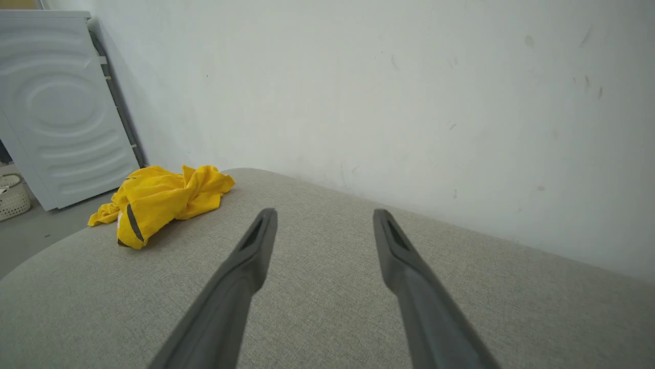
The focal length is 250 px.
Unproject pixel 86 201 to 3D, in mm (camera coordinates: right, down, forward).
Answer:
(-1290, 93, 1331)

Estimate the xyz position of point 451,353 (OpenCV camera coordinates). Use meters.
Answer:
(0.027, 0.036, 0.053)

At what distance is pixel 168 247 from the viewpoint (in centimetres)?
34.5

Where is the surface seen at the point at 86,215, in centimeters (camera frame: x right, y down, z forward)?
(-115.9, 15.3, 119.5)

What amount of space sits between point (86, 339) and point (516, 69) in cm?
61.4

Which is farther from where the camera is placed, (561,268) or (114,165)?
(114,165)

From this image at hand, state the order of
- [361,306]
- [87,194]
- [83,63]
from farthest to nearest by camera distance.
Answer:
1. [87,194]
2. [83,63]
3. [361,306]

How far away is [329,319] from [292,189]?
0.998ft

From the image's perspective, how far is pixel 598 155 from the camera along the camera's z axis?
1.083 ft

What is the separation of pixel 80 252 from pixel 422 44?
626mm

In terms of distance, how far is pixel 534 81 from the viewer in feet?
1.13

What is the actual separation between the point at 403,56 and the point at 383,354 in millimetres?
442

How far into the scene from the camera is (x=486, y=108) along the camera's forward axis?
15.49 inches

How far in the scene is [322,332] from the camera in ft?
0.73

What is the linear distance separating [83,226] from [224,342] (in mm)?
1509

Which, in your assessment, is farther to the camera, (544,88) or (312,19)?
(312,19)

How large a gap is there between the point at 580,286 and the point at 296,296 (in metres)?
0.31

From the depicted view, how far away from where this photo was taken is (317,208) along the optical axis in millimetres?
424

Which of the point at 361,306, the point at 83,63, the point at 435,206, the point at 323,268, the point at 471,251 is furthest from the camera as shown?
the point at 83,63

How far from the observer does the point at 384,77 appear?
0.47m

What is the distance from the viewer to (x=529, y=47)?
333mm

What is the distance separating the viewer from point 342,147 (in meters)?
0.60

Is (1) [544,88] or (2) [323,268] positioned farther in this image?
(1) [544,88]
